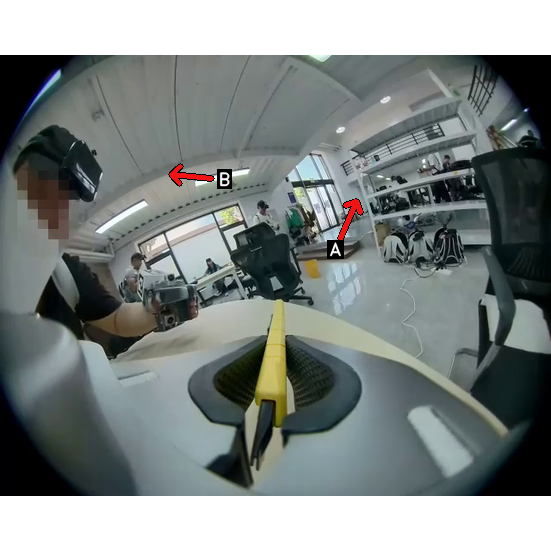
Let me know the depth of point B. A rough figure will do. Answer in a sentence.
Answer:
The depth of point B is 1.6 m.
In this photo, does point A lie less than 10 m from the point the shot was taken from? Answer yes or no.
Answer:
yes
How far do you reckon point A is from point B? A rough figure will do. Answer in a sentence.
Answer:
The vector from point A to point B has a length of 7.9 m.
